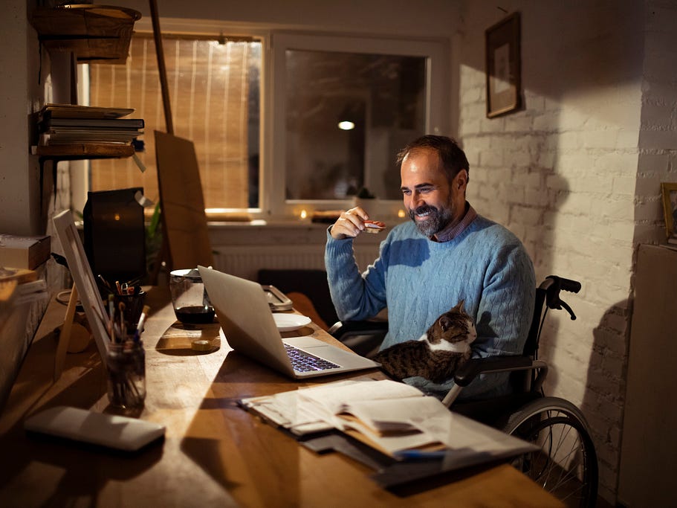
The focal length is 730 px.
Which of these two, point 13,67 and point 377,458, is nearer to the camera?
point 377,458

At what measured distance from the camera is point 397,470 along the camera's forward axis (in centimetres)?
103

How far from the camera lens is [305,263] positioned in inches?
160

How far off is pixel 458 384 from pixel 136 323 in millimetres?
832

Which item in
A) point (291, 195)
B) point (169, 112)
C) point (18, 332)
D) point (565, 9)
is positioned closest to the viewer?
point (18, 332)

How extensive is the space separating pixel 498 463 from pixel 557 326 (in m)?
2.13

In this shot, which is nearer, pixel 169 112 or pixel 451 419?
pixel 451 419

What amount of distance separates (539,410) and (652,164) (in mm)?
1199

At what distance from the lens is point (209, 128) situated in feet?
13.6

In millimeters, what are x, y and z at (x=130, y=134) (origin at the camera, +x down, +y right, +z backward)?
(-399, -694, -2424)

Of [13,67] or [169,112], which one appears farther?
[169,112]

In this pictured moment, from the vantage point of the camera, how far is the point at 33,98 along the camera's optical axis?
2.23 metres

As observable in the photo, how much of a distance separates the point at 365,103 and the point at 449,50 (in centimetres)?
58

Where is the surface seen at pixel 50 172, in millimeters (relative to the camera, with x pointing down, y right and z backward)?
(-300, -1067, -2688)

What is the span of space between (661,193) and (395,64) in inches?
82.9

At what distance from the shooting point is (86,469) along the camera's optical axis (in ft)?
3.49

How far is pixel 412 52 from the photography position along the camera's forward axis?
4.23m

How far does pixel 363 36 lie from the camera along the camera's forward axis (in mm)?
4164

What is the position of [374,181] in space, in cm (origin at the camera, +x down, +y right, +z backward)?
(-44, 22, -436)

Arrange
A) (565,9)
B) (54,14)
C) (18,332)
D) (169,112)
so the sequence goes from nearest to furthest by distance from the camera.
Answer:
1. (18,332)
2. (54,14)
3. (565,9)
4. (169,112)

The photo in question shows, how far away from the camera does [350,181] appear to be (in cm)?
433

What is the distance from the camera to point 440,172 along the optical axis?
2.22 meters

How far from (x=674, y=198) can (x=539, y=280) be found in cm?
85
